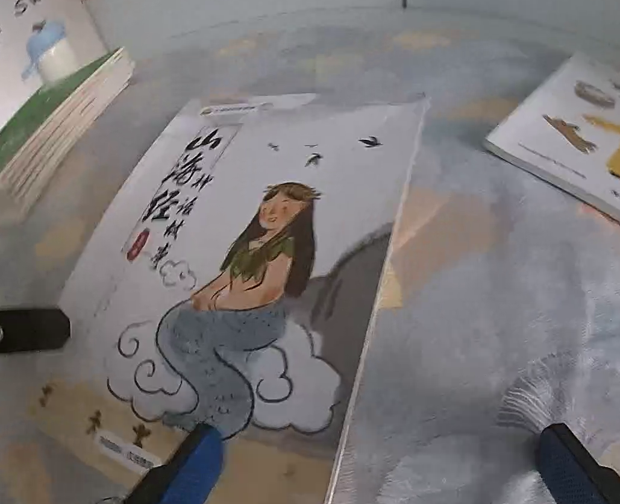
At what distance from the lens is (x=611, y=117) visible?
15.9 centimetres

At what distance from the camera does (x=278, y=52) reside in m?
0.281

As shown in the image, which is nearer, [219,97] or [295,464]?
[295,464]

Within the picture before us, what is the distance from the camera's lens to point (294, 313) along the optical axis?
124mm

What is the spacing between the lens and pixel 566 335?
0.095 m

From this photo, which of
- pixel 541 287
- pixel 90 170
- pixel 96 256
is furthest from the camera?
pixel 90 170

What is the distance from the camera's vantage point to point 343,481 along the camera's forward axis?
0.088 m

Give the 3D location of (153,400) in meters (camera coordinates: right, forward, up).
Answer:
(-0.058, 0.118, -0.050)

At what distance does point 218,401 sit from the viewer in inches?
4.39

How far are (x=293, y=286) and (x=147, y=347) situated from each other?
0.063 m

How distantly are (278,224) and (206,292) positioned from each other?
3.9 centimetres

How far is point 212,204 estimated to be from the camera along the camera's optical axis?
170 millimetres

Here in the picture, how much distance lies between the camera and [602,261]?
0.106m

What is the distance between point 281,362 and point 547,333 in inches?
3.39

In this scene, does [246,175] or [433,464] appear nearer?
[433,464]

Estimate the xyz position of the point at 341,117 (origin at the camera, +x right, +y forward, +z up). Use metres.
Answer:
(0.015, 0.190, 0.072)

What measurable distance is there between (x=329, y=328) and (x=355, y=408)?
28 mm

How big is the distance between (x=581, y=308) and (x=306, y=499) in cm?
10.7

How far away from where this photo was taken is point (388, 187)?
0.489 ft

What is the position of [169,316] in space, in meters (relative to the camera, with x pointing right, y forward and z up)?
(-0.056, 0.137, -0.023)

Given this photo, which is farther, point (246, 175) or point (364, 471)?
point (246, 175)

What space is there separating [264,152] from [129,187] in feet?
0.281

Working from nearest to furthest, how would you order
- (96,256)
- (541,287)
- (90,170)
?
(541,287)
(96,256)
(90,170)
